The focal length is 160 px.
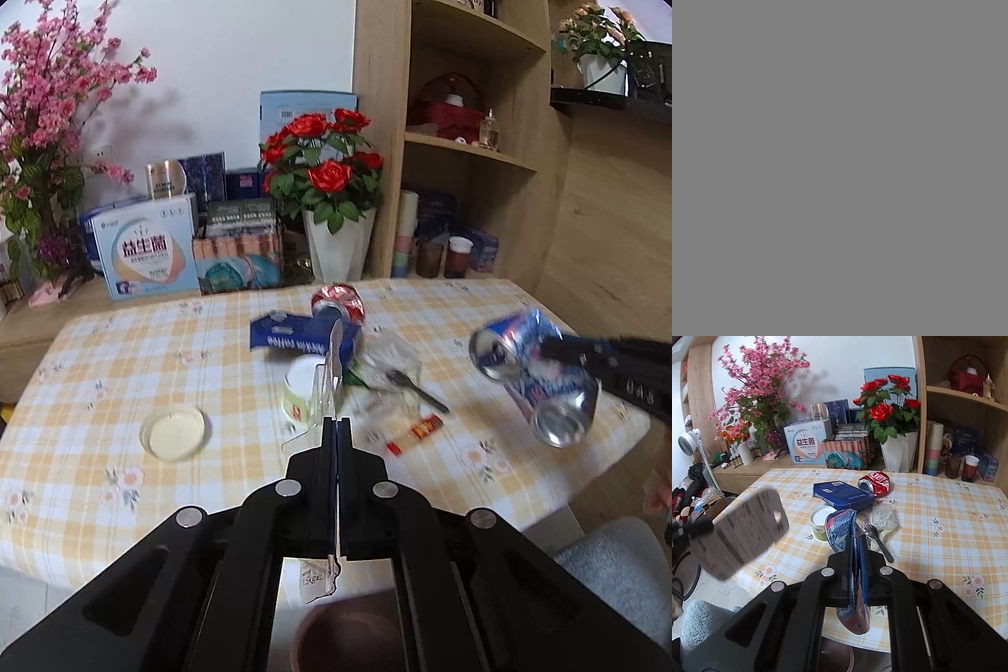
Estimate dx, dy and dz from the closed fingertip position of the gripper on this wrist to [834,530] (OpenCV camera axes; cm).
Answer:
(-1.8, -1.2, 1.0)

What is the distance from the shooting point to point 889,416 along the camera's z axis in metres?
0.49

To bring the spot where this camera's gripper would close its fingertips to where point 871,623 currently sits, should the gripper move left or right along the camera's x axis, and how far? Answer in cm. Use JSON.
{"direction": "right", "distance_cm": 3.6}

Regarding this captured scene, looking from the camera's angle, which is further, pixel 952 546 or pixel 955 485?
pixel 955 485

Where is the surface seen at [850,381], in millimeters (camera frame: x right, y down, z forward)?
(44, -726, 746)

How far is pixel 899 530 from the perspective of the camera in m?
0.38

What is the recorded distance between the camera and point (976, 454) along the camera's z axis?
1.930 feet

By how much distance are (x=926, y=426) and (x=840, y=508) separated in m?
0.45

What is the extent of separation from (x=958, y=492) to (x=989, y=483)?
0.29 metres

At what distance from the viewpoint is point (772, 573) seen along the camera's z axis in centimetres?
33.2

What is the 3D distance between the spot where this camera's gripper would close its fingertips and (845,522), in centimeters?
2.1

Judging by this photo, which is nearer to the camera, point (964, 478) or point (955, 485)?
point (955, 485)

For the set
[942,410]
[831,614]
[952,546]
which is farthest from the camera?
[942,410]

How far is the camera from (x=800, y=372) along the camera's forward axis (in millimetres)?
794

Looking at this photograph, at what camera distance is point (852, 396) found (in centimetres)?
80.1

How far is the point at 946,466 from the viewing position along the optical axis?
57.5 centimetres

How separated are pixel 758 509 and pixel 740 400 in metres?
1.04

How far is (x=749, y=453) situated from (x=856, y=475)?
1045 millimetres

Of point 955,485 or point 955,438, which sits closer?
point 955,485

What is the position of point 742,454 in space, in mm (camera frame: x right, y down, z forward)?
(-831, -409, 1113)

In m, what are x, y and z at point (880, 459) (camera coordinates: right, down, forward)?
(0.208, -0.231, 0.782)

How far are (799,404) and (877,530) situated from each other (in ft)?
3.03

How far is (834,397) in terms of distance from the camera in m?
0.84

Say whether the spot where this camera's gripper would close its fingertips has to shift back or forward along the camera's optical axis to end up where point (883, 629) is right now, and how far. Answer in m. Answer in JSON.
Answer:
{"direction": "forward", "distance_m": 0.077}

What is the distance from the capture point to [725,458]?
1398 millimetres

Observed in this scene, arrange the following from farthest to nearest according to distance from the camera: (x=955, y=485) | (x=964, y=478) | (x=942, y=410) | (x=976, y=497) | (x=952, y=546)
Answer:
1. (x=942, y=410)
2. (x=964, y=478)
3. (x=955, y=485)
4. (x=976, y=497)
5. (x=952, y=546)

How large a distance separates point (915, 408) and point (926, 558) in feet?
1.70
